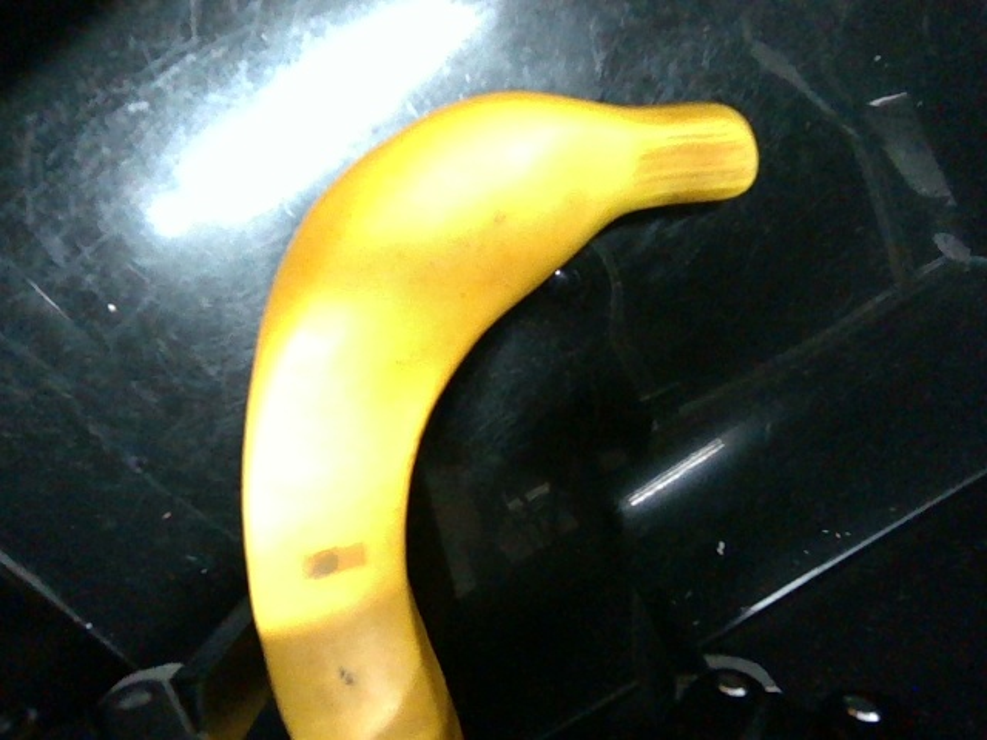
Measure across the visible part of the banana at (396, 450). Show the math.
Real size: about 12.5 cm
Edges: (273, 686), (581, 101)
Apparent size = sqrt((581 - 273)^2 + (686 - 101)^2) = 661 px
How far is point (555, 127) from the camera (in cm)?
10.0
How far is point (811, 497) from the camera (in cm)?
15.9
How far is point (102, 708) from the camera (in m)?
0.101
